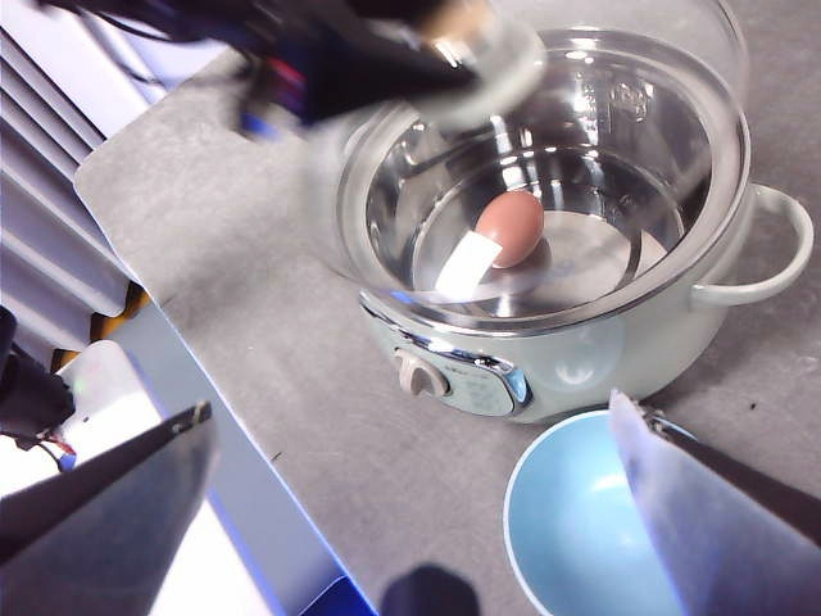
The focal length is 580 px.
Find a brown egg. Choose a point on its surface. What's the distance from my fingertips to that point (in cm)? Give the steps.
Where the fingertips would meet: pixel (420, 417), depth ~ 13.4 cm
Brown egg: pixel (511, 221), depth ~ 38.1 cm
Forward = object depth - fingertip depth = 38.1 - 13.4 = 24.7 cm
Right of the fingertips ~ 6.0 cm
Down from the fingertips ~ -8.2 cm
Straight-line distance = sqrt(forward**2 + right**2 + down**2) = sqrt(24.7**2 + 6.0**2 + (-8.2)**2) = 26.7 cm
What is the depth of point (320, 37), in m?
0.26
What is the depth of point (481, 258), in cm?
39.8
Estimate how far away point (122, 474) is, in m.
0.09
